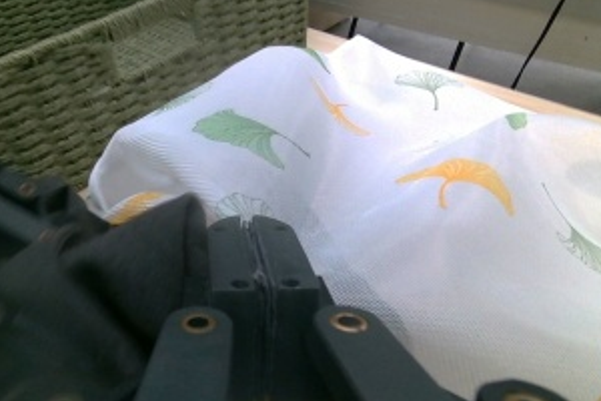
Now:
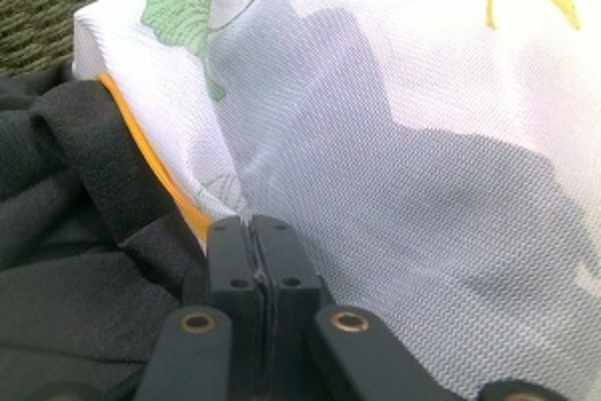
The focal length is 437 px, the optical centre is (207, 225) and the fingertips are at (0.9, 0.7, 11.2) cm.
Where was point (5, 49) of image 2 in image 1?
[17, 150]
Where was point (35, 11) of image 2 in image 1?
[46, 116]
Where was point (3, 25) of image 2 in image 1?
[17, 130]
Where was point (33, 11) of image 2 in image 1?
[44, 116]
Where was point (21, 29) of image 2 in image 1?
[32, 132]
